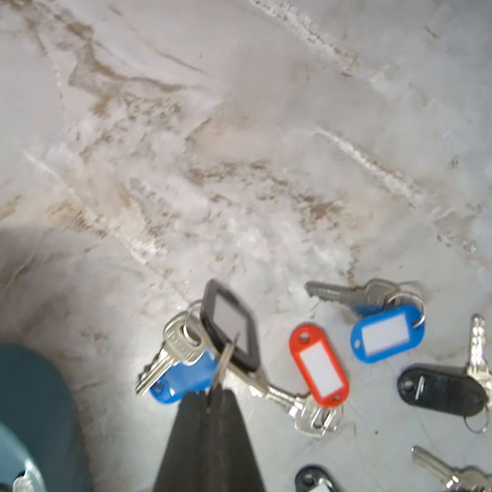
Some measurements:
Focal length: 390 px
Operator: If x were measured rightward from the left edge, which of the black-tagged key @ [434, 388] and the image centre would have the higher x, the centre or the object?
Robot: the object
Operator: Which way in the image would the blue-tagged key @ [189, 378] need to slide to cover the red-tagged key @ [313, 354], right or left?
Robot: right
Operator: If this photo were flipped horizontally, left to right, would the blue-tagged key @ [189, 378] be on the left or right side of the red-tagged key @ [313, 354]?
Robot: right
